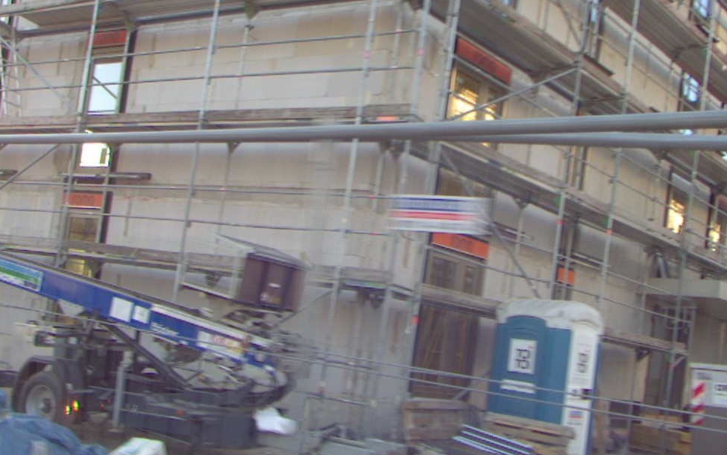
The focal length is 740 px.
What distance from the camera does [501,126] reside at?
1697 millimetres

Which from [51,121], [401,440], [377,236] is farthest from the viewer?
[51,121]

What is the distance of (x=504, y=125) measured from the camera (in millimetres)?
1609

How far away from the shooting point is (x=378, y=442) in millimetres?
10323

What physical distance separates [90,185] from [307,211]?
474 cm

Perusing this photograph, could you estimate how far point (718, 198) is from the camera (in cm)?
1793

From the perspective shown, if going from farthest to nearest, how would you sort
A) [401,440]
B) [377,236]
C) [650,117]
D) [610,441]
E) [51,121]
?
[610,441]
[51,121]
[377,236]
[401,440]
[650,117]

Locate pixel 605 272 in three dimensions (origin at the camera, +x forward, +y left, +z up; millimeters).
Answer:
(15224, -4910, -895)

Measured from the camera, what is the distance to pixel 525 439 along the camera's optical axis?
9.49m

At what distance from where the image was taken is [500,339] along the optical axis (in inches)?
409

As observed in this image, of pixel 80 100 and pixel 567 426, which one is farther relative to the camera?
pixel 80 100

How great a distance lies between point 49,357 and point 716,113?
318 inches

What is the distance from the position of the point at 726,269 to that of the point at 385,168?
9412 mm

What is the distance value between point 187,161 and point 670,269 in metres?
10.9

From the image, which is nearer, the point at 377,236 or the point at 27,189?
the point at 377,236

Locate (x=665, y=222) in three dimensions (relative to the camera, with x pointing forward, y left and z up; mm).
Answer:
(17018, -6766, 70)

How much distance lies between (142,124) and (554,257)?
6.66 metres

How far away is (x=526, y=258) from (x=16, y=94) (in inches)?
377

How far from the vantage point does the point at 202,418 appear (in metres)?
6.75

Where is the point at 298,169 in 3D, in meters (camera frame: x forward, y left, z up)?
(11.25, 0.99, 0.83)

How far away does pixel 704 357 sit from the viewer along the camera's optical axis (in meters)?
18.7

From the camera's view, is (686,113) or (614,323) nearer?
(686,113)

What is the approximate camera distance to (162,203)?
12.5 meters
